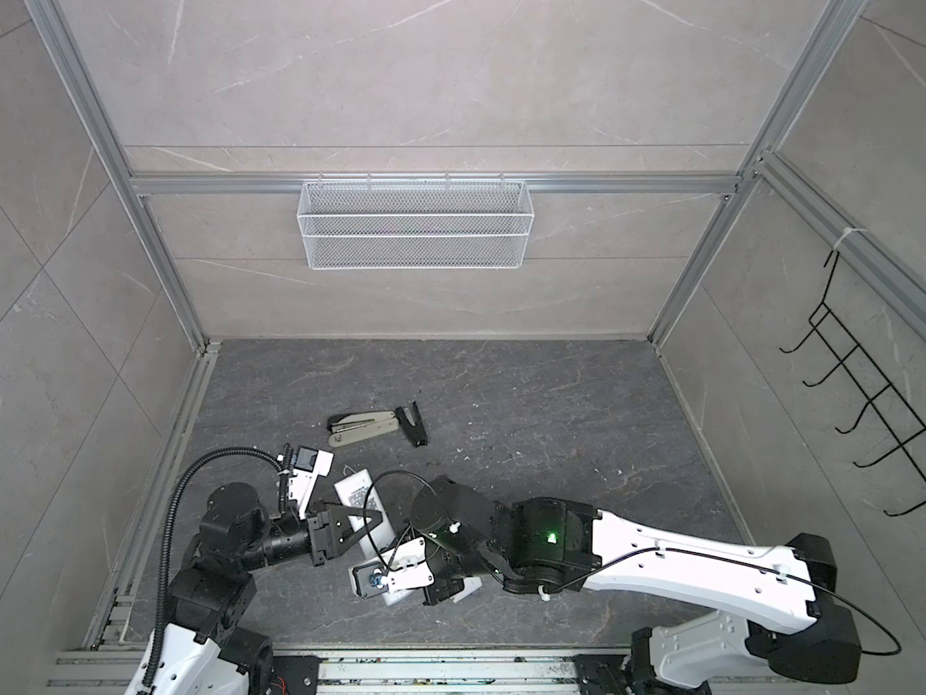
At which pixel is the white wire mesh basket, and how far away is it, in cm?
(481, 229), 89.9 cm
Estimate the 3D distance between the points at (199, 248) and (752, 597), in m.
1.111
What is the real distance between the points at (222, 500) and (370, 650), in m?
0.419
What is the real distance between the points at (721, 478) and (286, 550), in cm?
93.8
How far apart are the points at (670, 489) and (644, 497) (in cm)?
6.0
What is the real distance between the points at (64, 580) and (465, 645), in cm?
67.0
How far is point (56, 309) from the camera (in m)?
0.768
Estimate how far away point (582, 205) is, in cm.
99.0
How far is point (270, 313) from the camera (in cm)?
120.6
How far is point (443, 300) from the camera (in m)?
1.176
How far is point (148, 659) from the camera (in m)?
0.482
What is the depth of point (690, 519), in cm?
92.7
